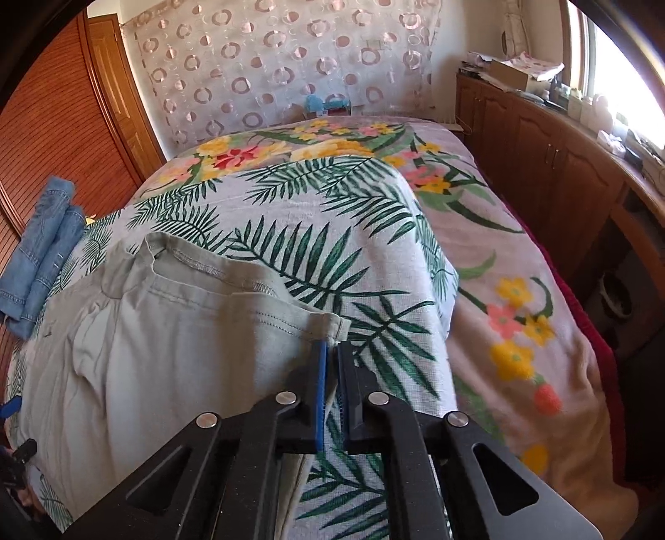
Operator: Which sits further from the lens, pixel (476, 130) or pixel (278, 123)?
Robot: pixel (278, 123)
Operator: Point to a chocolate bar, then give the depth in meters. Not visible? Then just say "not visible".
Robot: not visible
